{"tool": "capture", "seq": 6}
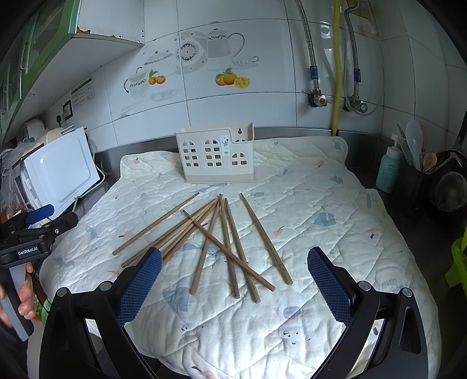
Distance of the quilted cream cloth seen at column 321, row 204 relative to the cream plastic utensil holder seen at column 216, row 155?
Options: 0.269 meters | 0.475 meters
0.269 meters

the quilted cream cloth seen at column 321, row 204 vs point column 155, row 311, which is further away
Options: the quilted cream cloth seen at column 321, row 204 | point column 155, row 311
the quilted cream cloth seen at column 321, row 204

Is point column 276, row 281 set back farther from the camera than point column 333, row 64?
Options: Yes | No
No

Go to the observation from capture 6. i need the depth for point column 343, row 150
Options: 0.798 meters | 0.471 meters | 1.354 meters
0.471 meters

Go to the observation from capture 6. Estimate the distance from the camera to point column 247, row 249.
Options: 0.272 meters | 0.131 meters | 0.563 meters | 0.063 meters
0.272 meters

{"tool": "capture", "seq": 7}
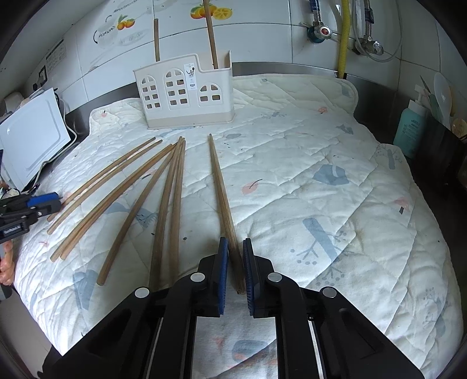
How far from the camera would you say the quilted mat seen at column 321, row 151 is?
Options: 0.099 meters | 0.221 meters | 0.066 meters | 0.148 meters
0.221 meters

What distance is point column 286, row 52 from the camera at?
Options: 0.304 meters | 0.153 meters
0.304 meters

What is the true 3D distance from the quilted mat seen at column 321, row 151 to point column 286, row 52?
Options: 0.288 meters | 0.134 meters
0.288 meters

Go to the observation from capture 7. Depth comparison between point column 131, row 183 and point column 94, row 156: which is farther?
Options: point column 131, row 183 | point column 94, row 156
point column 94, row 156

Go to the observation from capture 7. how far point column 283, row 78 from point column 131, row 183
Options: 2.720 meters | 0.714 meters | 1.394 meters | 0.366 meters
0.366 meters

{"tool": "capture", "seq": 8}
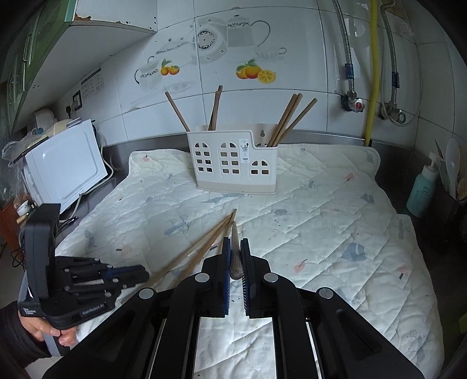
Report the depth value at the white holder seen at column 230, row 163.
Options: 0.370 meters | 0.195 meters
0.370 meters

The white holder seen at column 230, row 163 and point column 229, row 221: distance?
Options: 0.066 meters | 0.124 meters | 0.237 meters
0.124 meters

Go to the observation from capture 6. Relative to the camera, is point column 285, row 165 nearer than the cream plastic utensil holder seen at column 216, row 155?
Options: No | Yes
No

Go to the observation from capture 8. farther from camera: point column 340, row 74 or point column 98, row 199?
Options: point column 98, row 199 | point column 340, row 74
point column 98, row 199

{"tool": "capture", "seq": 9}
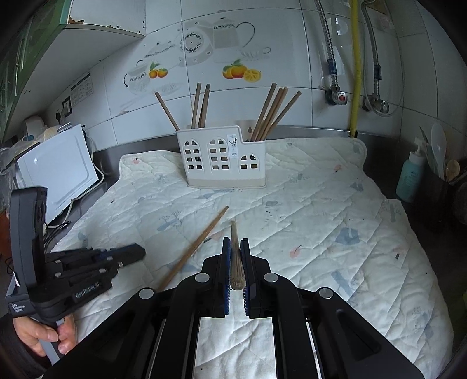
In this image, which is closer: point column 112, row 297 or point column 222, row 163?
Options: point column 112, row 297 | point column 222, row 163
point column 112, row 297

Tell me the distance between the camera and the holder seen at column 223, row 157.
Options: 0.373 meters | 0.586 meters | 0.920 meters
0.373 meters

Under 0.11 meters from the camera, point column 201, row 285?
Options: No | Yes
Yes

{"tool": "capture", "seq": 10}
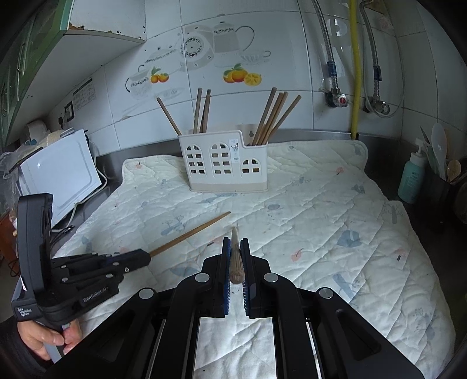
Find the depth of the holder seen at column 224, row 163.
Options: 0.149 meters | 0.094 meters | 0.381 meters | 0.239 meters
0.381 meters

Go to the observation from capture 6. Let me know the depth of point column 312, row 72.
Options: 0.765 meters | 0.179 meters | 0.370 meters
0.370 meters

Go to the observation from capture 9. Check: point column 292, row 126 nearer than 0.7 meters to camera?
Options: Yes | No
Yes

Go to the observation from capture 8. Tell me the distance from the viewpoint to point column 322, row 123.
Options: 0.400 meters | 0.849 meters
0.400 meters

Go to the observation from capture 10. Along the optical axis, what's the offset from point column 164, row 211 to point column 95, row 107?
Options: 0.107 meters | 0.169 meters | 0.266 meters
0.107 meters

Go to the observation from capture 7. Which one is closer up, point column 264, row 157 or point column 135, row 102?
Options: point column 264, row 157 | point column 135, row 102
point column 264, row 157

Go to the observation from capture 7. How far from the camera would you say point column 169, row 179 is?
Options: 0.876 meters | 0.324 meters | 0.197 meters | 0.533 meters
0.197 meters

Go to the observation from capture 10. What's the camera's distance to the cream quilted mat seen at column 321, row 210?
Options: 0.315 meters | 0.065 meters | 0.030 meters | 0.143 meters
0.315 meters

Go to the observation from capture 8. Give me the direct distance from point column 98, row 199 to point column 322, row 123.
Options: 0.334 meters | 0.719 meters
0.719 meters

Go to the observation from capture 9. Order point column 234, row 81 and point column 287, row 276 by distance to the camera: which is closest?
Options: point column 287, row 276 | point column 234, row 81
point column 287, row 276

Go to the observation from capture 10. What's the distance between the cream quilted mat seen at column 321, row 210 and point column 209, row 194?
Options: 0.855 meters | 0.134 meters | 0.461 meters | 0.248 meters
0.248 meters

